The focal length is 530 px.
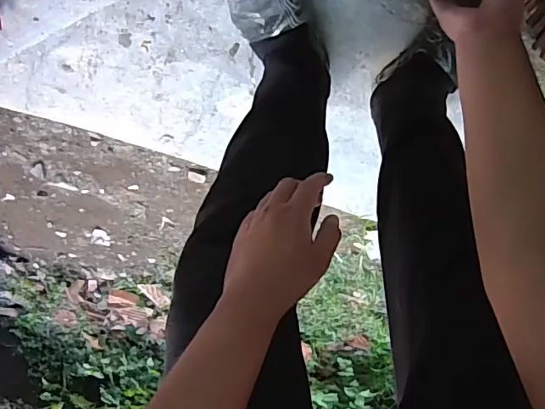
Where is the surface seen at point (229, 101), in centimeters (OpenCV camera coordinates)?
(-8.2, -19.7, 99.1)

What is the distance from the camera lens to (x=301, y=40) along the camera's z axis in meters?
0.77

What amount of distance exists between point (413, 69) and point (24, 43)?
0.66m

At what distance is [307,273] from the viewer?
491mm

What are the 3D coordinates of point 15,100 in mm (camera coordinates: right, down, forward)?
(-559, -239, 1031)

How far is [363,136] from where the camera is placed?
1021mm

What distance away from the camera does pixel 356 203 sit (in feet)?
3.84

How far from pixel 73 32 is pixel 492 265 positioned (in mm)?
828

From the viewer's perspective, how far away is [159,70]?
37.29 inches

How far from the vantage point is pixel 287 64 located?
756 mm

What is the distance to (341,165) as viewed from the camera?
3.614 ft

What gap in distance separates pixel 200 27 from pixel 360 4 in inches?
10.72

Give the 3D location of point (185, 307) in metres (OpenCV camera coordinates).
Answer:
(-0.089, 0.104, 0.525)

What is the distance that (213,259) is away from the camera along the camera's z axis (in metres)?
0.55

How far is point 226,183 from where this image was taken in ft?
2.18

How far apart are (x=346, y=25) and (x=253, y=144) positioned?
31.2 centimetres
